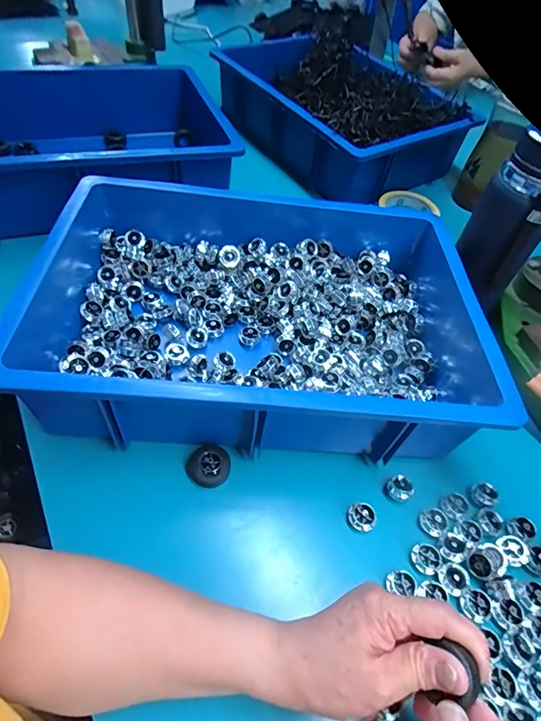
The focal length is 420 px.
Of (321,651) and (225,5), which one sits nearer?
(321,651)

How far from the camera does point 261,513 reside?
0.39 metres

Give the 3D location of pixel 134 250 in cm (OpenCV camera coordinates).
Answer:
(-17.9, -14.4, 55.2)

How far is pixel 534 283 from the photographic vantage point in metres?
0.58

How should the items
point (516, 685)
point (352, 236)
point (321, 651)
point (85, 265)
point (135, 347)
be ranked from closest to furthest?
point (321, 651)
point (516, 685)
point (135, 347)
point (85, 265)
point (352, 236)

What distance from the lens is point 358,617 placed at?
0.26 m

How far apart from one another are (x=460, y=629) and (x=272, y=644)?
116 millimetres

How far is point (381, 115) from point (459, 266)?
1.395 ft

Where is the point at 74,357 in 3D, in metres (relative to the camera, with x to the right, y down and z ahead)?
(-0.199, -0.003, 0.425)

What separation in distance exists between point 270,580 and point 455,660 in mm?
153

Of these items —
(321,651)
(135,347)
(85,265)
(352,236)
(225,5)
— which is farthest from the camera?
(225,5)

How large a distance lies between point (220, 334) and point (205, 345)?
2.2cm

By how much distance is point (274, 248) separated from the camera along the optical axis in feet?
1.81

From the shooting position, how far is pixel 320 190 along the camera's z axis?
0.77m

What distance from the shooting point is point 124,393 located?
327 millimetres

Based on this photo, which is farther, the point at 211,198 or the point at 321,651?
the point at 211,198

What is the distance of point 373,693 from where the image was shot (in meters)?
0.24

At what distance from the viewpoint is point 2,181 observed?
1.918 ft

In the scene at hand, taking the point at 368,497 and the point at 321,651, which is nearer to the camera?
the point at 321,651

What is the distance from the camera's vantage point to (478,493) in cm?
41.5

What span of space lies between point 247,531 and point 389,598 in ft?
0.49

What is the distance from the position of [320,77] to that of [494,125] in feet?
1.14

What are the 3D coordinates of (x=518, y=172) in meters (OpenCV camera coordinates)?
(0.273, -0.207, 0.462)
